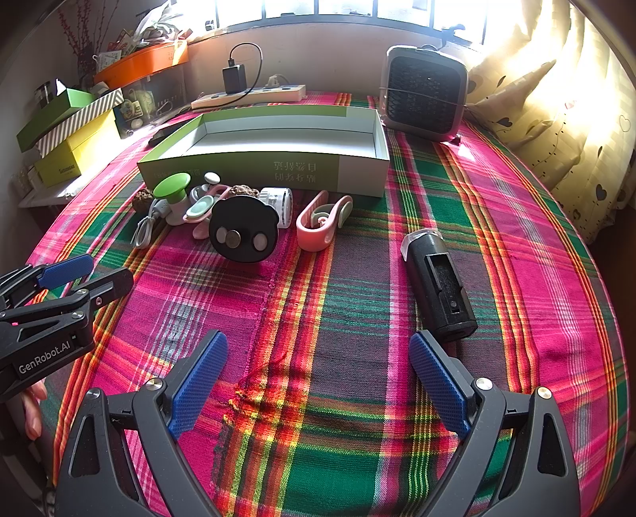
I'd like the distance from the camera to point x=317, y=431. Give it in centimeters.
8.9 cm from the camera.

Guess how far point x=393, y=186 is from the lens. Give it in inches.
The depth is 7.9 in.

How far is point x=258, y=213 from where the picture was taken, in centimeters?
Roughly 13.8 cm.

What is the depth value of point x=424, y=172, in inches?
That's 8.8 in.

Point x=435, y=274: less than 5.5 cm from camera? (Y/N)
N.

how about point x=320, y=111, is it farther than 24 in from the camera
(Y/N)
N.

